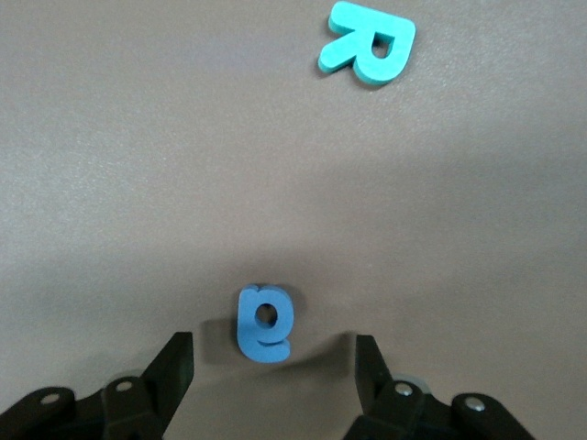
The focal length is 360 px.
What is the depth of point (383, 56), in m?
0.144
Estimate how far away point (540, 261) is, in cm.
15.6
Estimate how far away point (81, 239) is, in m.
0.153
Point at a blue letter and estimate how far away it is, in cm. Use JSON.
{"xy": [261, 339], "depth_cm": 15.1}
